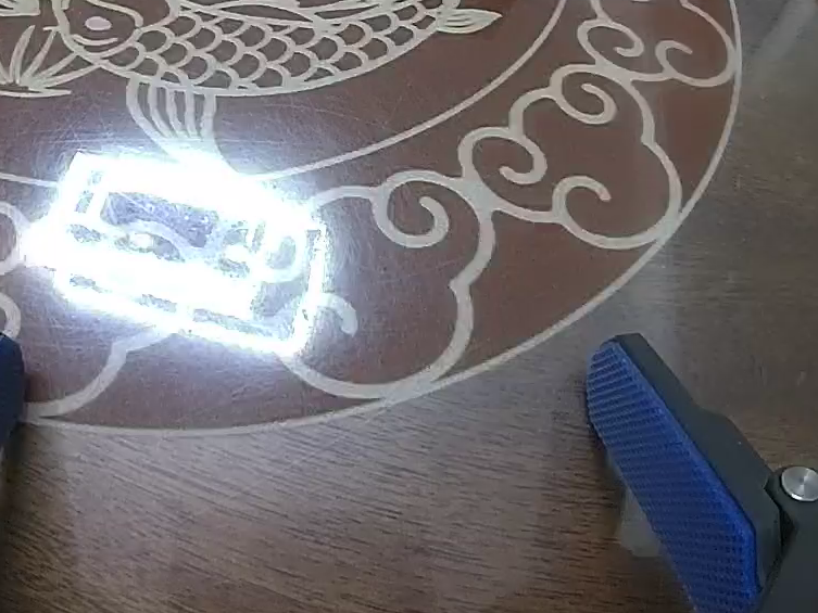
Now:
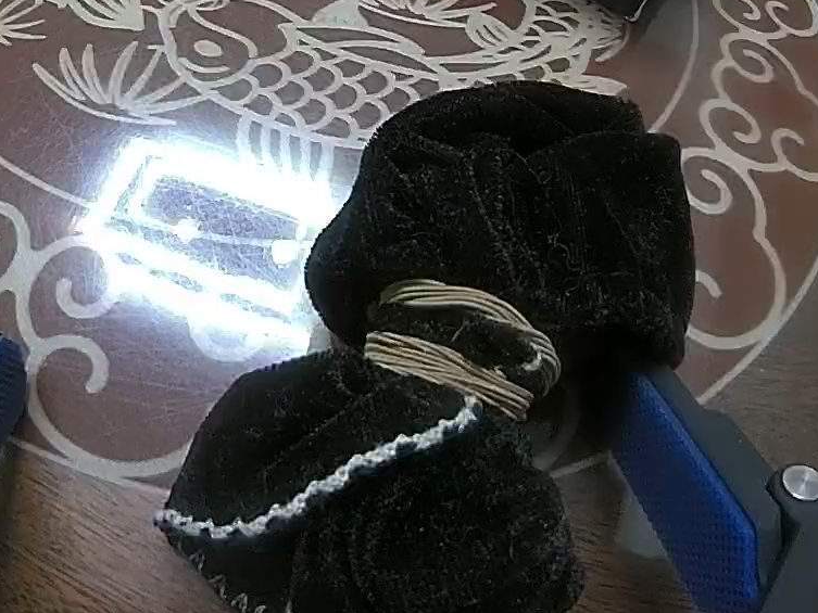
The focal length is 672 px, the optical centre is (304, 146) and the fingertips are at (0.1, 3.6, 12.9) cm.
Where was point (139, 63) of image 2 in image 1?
[36, 44]
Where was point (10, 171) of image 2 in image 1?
out of view
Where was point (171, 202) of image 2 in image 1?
[70, 163]
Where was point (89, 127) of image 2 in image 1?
out of view
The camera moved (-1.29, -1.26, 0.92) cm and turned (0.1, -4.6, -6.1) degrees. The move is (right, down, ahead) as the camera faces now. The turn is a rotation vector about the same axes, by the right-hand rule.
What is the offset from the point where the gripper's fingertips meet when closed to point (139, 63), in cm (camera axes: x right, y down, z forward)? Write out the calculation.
Same point in image 1: (36, 44)
Lens distortion: too large to triangulate
Depth ≈ 15.7 cm
Right of the camera = (x - centre x) * depth / focal length = (139 - 304) * 15.7 / 672 = -3.9 cm
Down from the camera = (y - centre y) * depth / focal length = (63 - 146) * 15.7 / 672 = -1.9 cm
Offset = (right, down, depth) - fingertips = (-3.9, -1.9, 15.7) - (0.1, 3.6, 12.9) = (-4.0, -5.5, 2.8) cm
If I closed now, would that point be between the fingertips? no
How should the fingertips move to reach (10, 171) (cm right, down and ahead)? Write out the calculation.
Same point in image 1: out of view, so can't triangulate
Depth ≈ 13.9 cm
Right of the camera ≈ -6.5 cm
Down from the camera ≈ 0.6 cm
Offset = (right, down, depth) - fingertips = (-6.5, 0.6, 13.9) - (0.1, 3.6, 12.9) = (-6.6, -3.0, 1.0) cm
If I closed now, would that point be between the fingertips? no
